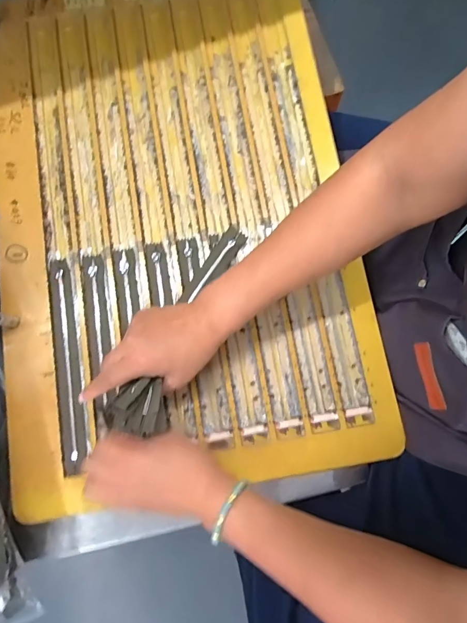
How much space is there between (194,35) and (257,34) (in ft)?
0.293

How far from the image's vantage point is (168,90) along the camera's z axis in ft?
1.666

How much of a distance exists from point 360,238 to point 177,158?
0.932 feet

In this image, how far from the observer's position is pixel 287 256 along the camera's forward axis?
0.331 metres

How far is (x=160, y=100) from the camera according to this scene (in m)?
0.505

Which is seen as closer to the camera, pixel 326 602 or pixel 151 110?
pixel 326 602

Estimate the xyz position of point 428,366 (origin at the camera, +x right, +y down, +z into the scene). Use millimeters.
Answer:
(205, 58, 388)

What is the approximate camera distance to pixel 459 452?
14.51 inches

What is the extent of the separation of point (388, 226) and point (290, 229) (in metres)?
0.088

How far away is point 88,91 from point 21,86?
0.093 meters

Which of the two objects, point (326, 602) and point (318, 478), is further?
point (318, 478)

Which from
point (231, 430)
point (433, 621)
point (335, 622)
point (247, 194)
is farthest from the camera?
point (247, 194)

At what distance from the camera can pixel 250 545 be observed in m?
0.320

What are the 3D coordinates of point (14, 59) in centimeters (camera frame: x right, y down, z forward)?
(-30.5, -35.1, 50.7)

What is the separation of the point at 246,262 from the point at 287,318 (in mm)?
125

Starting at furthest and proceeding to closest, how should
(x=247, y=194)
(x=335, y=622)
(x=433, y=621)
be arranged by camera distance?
(x=247, y=194), (x=335, y=622), (x=433, y=621)

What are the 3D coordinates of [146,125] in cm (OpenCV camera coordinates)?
(-11.9, -25.3, 49.9)

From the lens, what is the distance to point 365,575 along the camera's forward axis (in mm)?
288

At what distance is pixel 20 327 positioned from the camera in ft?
1.492

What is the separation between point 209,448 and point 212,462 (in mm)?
45

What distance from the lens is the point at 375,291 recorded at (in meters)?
0.453

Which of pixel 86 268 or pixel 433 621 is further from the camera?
pixel 86 268

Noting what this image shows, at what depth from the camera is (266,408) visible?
43.4cm
